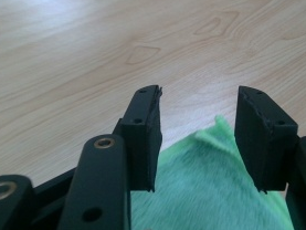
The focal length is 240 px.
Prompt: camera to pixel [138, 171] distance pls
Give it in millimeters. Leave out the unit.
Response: 81

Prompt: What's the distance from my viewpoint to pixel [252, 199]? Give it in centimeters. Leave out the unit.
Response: 13.6

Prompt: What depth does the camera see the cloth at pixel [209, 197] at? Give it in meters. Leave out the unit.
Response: 0.137

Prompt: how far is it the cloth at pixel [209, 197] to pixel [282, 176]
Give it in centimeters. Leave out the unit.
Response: 7.0

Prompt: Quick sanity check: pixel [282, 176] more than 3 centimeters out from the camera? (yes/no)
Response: yes

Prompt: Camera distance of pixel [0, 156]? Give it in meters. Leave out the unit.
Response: 0.149

